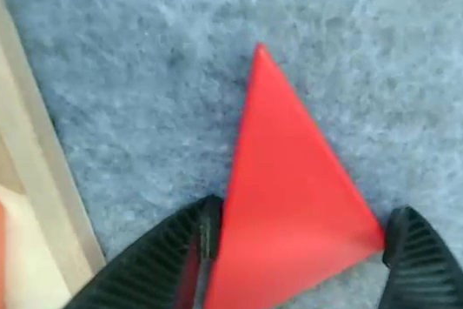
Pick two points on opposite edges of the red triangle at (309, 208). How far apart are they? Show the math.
Real size ≈ 4.1 cm
Endpoints: (229, 192), (377, 222)
Size in pixels = sqrt((377 - 229)^2 + (222 - 192)^2) = 151 px
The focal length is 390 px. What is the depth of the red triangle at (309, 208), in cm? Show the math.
Depth = focal length * real size / size in pixels = 390 * 4.1 / 151 = 10.6 cm
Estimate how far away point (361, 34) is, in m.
0.095
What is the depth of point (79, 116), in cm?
10.5
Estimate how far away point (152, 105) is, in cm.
10.3
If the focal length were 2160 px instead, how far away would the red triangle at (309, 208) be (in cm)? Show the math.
Depth = focal length * real size / size in pixels = 2160 * 4.1 / 151 = 58.6 cm
